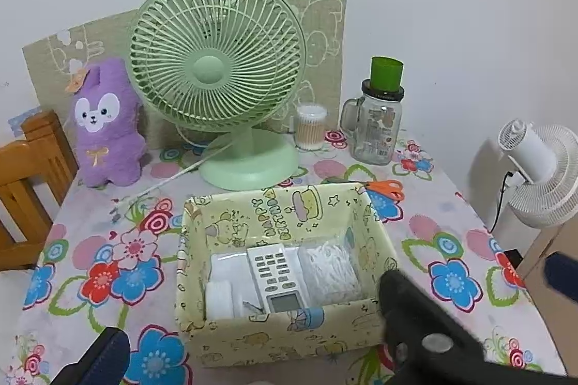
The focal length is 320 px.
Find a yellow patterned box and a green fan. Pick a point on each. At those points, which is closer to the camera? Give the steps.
Yellow patterned box: pixel (228, 221), depth ≈ 35.5 cm
Green fan: pixel (216, 44), depth ≈ 29.0 cm
Depths: 29.0 < 35.5
Closer: green fan
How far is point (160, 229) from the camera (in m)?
0.45
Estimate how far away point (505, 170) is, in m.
0.78
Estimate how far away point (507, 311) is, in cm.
31.5
